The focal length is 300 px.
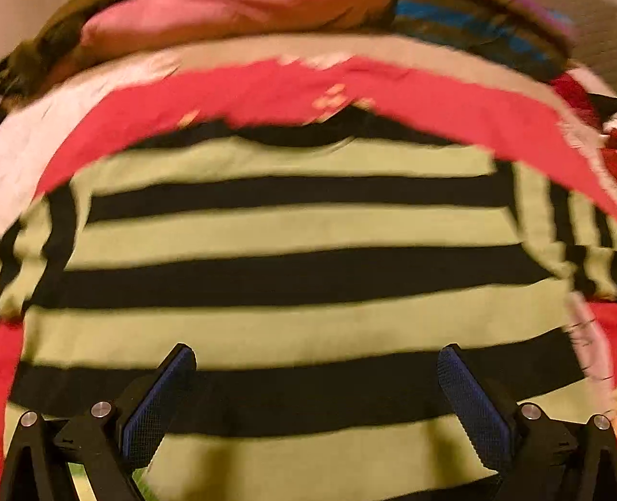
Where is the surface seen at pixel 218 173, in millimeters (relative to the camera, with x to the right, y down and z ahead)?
(-78, -68, 247)

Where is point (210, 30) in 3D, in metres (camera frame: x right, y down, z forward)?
(-0.238, -0.536, 0.544)

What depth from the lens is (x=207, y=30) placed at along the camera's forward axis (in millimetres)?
542

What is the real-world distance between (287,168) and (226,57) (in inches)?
16.26

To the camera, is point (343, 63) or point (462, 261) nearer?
point (462, 261)

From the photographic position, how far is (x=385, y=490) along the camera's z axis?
10.8cm

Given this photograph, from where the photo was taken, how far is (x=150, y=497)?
0.328 feet

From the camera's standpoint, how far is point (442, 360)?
0.109 m

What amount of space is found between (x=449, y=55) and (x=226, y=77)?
0.578 meters

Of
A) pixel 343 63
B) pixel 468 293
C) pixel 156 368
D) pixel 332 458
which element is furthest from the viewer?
pixel 343 63

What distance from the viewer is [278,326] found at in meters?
0.168

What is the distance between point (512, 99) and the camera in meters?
0.401

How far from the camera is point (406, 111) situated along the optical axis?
0.322 metres

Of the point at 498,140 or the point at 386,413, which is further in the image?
the point at 498,140

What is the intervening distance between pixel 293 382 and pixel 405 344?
2.65 inches

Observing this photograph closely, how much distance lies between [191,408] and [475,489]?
164 mm

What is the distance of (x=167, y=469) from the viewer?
4.46 inches

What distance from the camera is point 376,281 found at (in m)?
0.186

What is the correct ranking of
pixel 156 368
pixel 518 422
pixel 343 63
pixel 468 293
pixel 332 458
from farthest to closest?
1. pixel 343 63
2. pixel 468 293
3. pixel 156 368
4. pixel 332 458
5. pixel 518 422

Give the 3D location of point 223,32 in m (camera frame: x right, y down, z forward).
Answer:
(-0.207, -0.532, 0.554)

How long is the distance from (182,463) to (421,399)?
0.440 ft

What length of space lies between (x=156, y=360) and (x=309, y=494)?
0.377 feet

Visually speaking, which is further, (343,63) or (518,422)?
(343,63)
